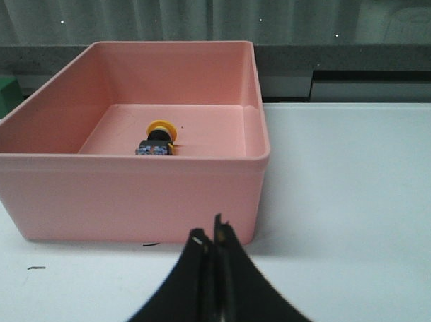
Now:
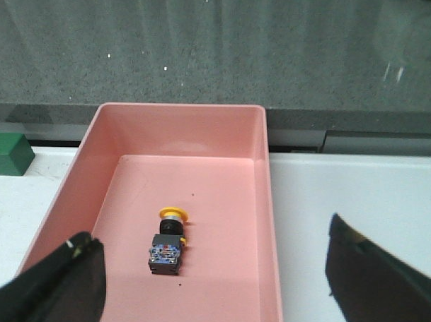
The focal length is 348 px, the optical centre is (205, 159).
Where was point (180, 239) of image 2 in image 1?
[167, 144]
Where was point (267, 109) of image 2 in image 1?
[255, 45]
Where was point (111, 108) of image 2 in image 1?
[102, 47]
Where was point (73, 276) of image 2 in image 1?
on the gripper
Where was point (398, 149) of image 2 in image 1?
[383, 95]
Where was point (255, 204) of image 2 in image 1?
[244, 132]
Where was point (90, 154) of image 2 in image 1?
[80, 76]
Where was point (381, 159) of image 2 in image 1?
[367, 104]
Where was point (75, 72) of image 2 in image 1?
[71, 32]
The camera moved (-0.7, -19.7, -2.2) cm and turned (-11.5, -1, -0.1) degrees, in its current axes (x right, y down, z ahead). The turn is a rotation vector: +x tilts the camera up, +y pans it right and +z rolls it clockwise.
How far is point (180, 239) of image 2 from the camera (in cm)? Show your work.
In image 1: (167, 144)
Lens distortion: small
Corrected for the turn = (167, 144) rotated by (11.5, 1, 0.1) degrees = (172, 72)
Parallax in y = 72 - 239 = -167 px
Pixels from centre = 72 - 159 = -87 px
Depth = (focal length * move down - pixels from centre * move ahead) / parallax = (348 * (-19.7) - (-87) * (-2.2)) / (-167) = (-6855.6 - 191.4) / (-167) = -7047 / (-167) = 42.2 cm
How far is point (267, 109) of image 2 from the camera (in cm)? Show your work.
In image 1: (255, 45)
Lens distortion: small
Corrected for the turn = (255, 45) rotated by (11.5, 1, 0.1) degrees = (266, -39)
Parallax in y = -39 - 109 = -148 px
Pixels from centre = -39 - 159 = -198 px
Depth = (focal length * move down - pixels from centre * move ahead) / parallax = (348 * (-19.7) - (-198) * (-2.2)) / (-148) = (-6855.6 - 435.6) / (-148) = -7291.2 / (-148) = 49.3 cm
